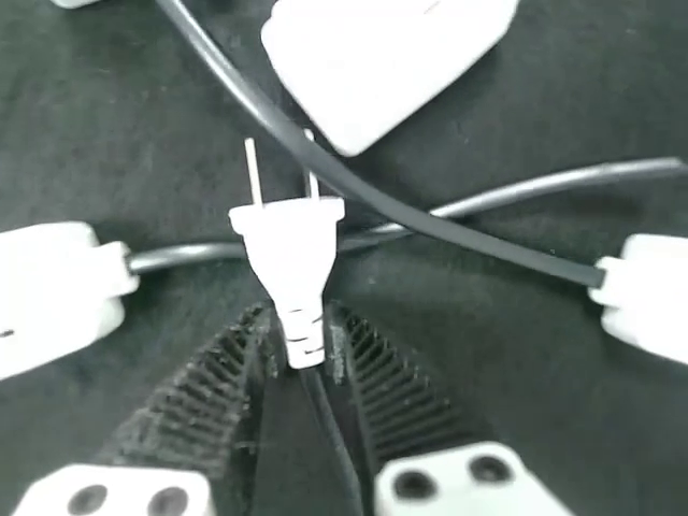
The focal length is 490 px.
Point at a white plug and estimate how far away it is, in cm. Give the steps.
Pixel: (62, 282)
Endpoints: (69, 223), (69, 353)
Size in pixels = 353 - 223 = 130 px
True size ≈ 3.1 cm
Depth = focal length · true size / size in pixels = 490 · 3.1 / 130 = 11.7 cm
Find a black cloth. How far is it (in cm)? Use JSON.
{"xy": [123, 137], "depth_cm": 12.3}
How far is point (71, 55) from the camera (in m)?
0.120
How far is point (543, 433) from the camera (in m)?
0.138
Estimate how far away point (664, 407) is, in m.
0.139
